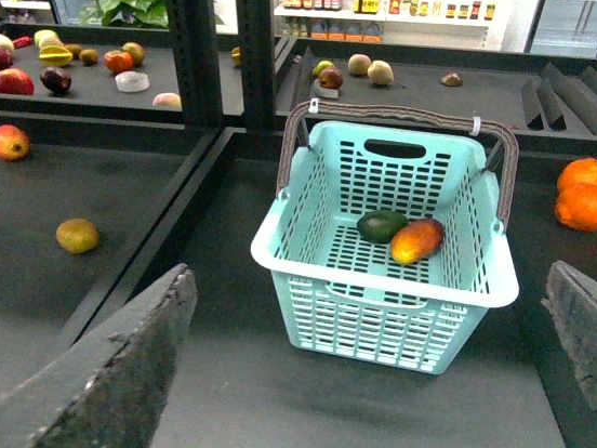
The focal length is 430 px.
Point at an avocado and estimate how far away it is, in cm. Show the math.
Location: (379, 225)
Edges: (357, 226), (403, 226)
Size in pixels = 403 - 357 = 46 px
Actual size ~ 8.2 cm
Distance from the camera = focal length * actual size / size in pixels = 430 * 8.2 / 46 = 76.7 cm
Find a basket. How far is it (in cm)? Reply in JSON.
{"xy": [354, 304], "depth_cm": 49.5}
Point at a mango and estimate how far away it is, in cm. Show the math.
Location: (419, 239)
Edges: (390, 253), (444, 226)
Size in pixels = sqrt((444 - 390)**2 + (253 - 226)**2) = 60 px
Actual size ~ 10.8 cm
Distance from the camera = focal length * actual size / size in pixels = 430 * 10.8 / 60 = 77.4 cm
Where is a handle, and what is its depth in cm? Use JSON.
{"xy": [294, 128], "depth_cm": 56.2}
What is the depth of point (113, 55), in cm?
147.5
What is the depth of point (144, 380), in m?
0.076
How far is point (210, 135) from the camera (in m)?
1.000
